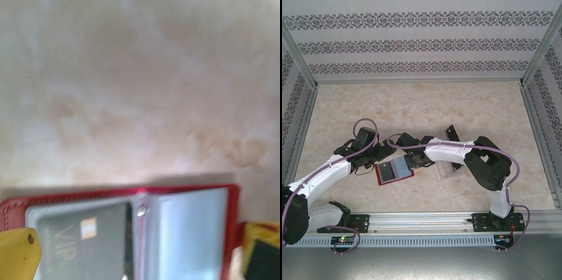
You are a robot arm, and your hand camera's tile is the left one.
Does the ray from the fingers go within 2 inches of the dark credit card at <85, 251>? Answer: no
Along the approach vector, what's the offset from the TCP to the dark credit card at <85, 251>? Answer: The dark credit card at <85, 251>: 3.6 centimetres.
